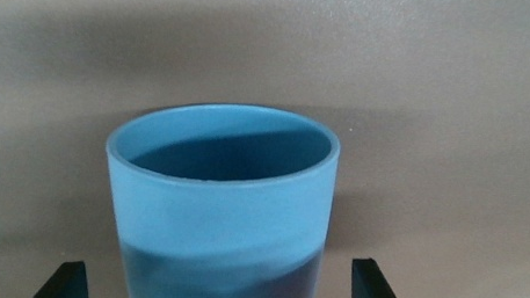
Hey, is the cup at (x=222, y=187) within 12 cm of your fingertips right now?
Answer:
Yes.
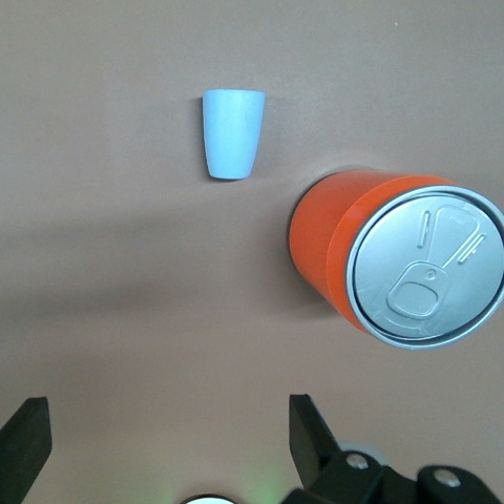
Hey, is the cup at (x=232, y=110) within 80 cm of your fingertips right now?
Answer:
Yes.
